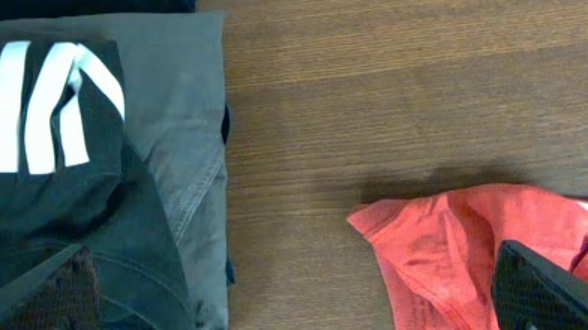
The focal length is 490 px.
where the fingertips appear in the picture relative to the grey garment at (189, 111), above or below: Below.
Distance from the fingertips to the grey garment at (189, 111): 23.2 centimetres.
